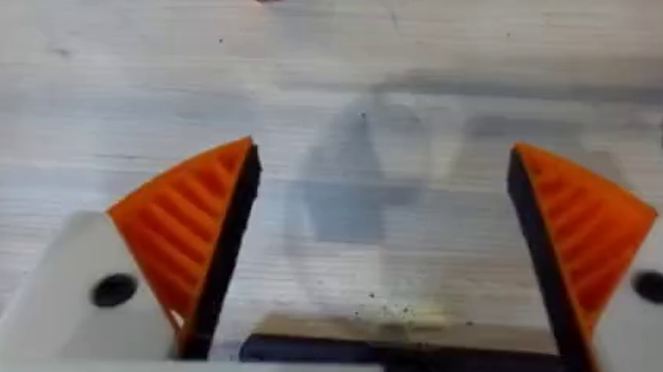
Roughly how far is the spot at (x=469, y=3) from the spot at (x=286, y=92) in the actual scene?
around 0.120 m
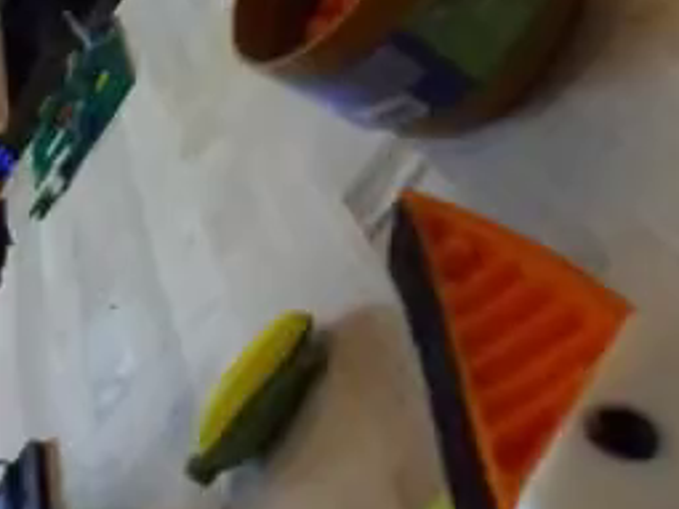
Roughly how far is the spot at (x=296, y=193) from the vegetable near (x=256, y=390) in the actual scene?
around 0.136 m
